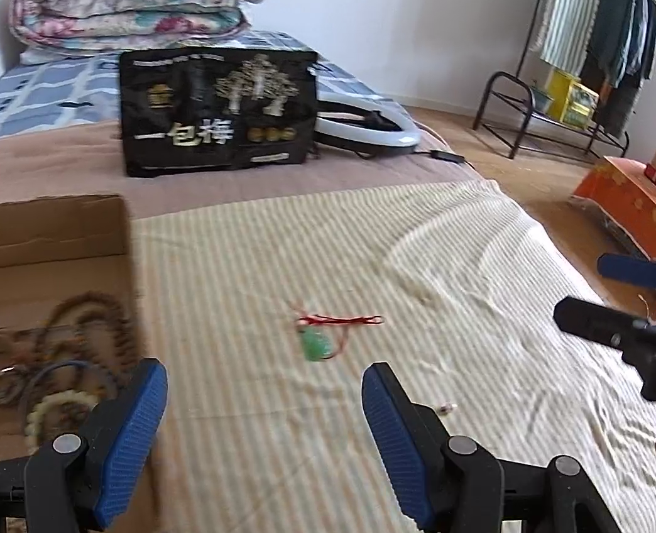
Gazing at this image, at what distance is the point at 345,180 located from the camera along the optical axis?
0.487 metres

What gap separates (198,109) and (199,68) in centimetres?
4.8

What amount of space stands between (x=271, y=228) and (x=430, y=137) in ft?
1.526

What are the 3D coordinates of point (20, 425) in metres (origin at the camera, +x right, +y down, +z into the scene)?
(-0.186, 0.101, 0.169)

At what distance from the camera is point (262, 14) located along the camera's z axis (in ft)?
4.525

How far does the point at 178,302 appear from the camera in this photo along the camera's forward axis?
0.283 m

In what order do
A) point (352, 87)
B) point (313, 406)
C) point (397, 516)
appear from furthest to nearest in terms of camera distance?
point (352, 87) → point (313, 406) → point (397, 516)

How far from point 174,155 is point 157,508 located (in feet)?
1.197

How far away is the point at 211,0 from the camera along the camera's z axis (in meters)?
0.888

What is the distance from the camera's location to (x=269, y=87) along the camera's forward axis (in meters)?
0.417

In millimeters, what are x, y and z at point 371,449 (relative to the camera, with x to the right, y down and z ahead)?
(32, 119, 235)

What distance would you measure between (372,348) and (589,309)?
0.174 m

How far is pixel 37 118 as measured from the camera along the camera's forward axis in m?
0.493

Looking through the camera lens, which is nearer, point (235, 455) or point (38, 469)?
point (38, 469)

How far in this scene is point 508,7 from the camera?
5.581ft

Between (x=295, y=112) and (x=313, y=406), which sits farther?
(x=295, y=112)

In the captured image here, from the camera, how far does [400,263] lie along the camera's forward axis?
0.379m
